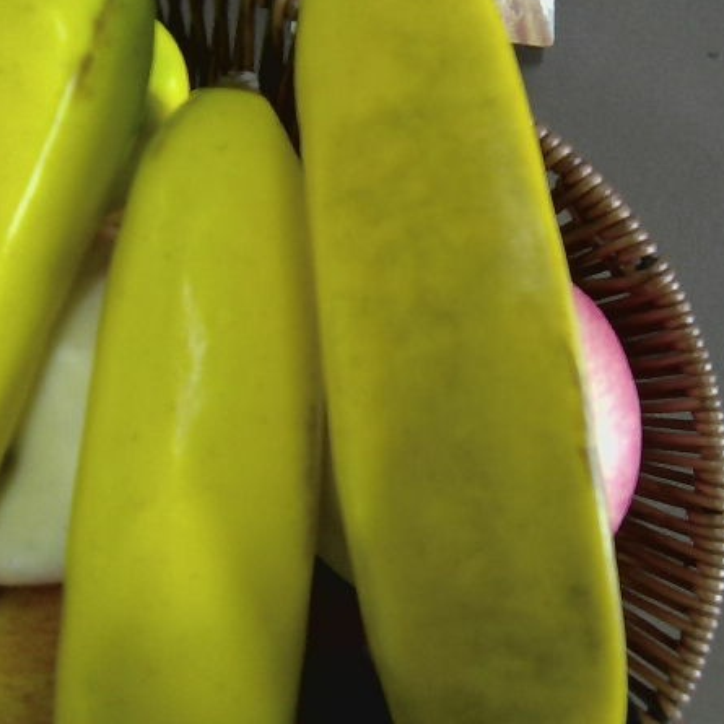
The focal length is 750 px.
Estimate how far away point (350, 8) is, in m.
0.109
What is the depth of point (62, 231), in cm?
12.3
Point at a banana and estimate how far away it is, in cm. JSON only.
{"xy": [477, 527], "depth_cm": 9.4}
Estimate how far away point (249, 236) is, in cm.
12.1
